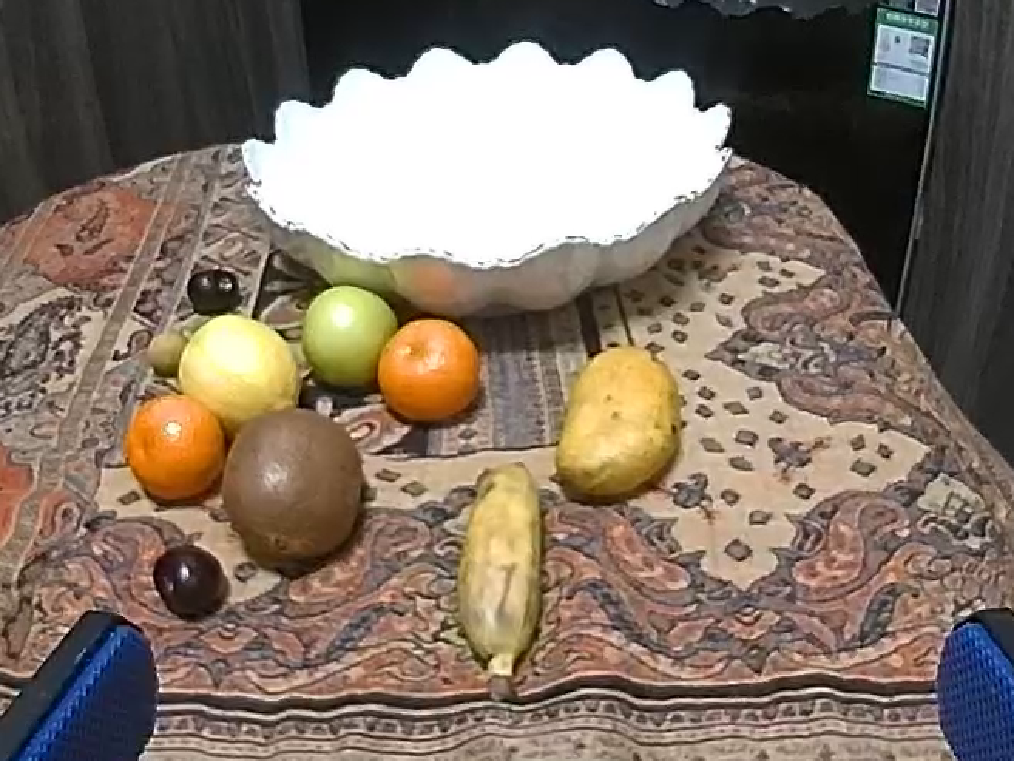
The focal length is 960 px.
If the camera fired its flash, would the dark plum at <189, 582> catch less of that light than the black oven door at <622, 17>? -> no
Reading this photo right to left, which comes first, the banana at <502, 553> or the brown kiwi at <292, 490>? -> the banana
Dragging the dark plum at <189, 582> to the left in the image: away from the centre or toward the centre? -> away from the centre
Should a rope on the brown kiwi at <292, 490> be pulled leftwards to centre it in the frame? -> no
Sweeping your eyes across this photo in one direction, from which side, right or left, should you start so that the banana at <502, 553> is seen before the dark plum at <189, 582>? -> right
